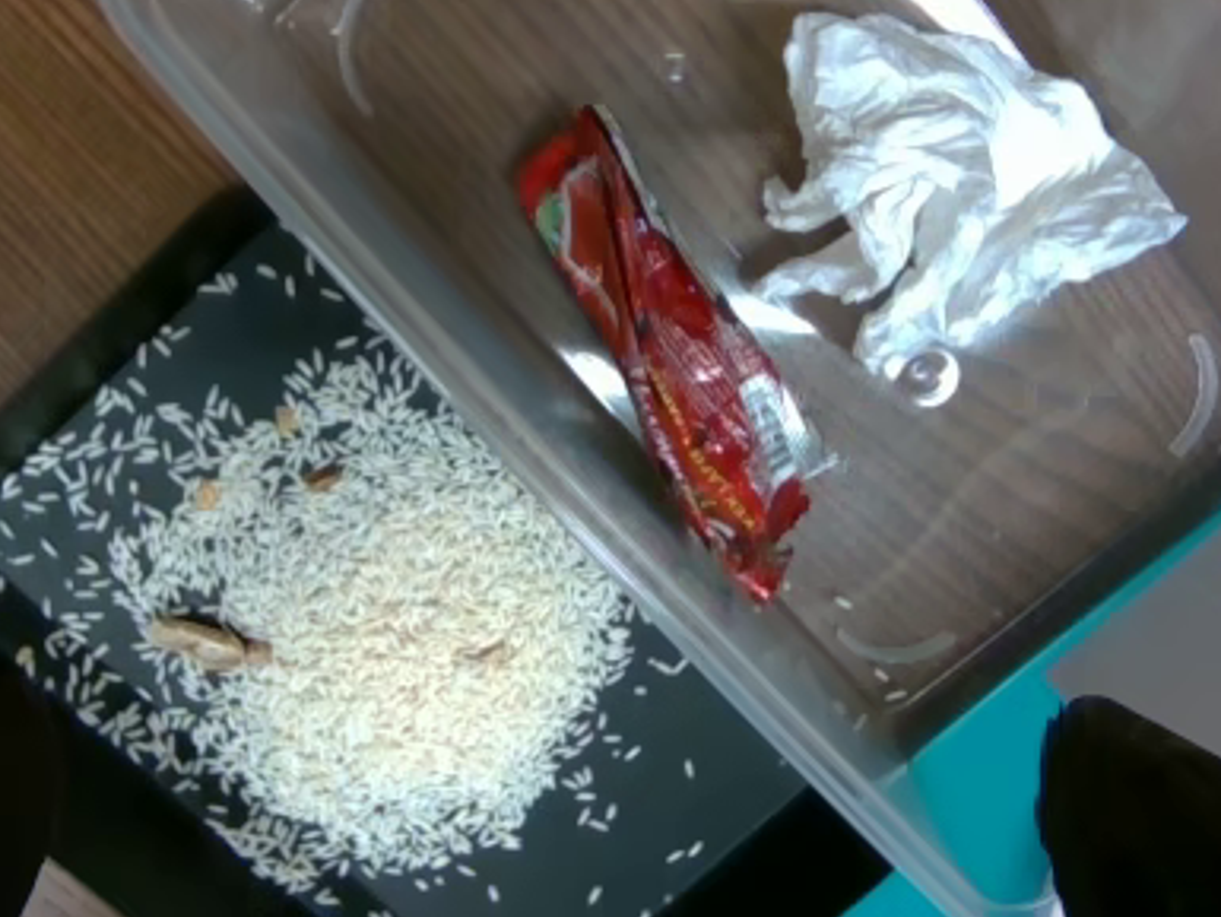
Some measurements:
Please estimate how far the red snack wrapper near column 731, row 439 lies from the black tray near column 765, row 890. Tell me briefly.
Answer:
Straight line: 158 mm.
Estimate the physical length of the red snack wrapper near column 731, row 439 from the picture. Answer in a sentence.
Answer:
I'd put the red snack wrapper near column 731, row 439 at 129 mm.
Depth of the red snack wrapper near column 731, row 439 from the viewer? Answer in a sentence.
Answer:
The red snack wrapper near column 731, row 439 sits about 283 mm away.
